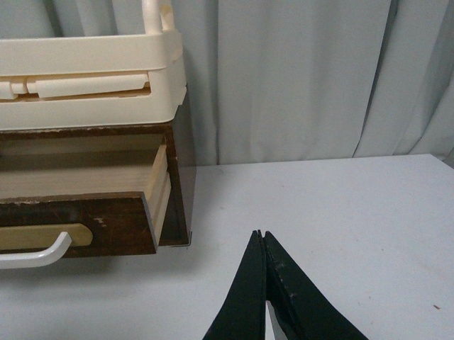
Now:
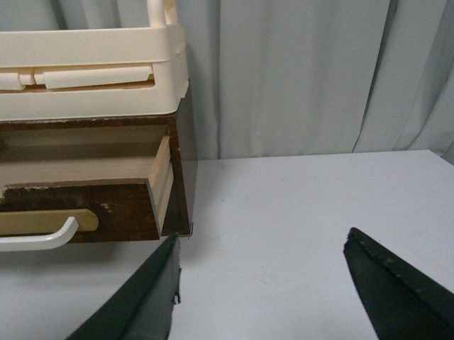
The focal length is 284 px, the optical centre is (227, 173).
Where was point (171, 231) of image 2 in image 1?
[169, 241]
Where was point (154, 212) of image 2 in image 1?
[150, 226]
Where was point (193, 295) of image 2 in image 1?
[191, 308]
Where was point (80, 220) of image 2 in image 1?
[73, 235]
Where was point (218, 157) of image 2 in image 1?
[217, 163]
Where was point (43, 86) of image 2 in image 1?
[36, 95]
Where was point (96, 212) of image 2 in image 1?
[90, 226]
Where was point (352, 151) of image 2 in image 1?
[353, 156]
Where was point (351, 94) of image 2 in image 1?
[351, 99]
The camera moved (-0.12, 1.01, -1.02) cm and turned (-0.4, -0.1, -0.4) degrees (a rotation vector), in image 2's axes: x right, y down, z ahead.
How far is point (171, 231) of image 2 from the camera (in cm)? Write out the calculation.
In image 1: (169, 241)
Lens distortion: small
Without the rotation = (169, 241) rotated by (0.4, 0.1, 0.4) degrees = (169, 238)
Shift in y = 238 − 231 = 7 px, too small to triangulate
Estimated depth ≈ 48.0 cm
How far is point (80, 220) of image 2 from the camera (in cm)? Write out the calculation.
In image 1: (73, 235)
Lens distortion: small
Without the rotation = (73, 235) rotated by (0.4, 0.1, 0.4) degrees = (73, 232)
Shift in y = 232 − 220 = 12 px
Pixels from centre = 232 − 173 = 59 px
Depth = (focal length × move down − pixels from centre × move ahead) / shift = (284 × 1.01 − 59 × (-1.02)) / 12 = (286.84 − (-60.18)) / 12 = 347.02 / 12 = 28.9 cm
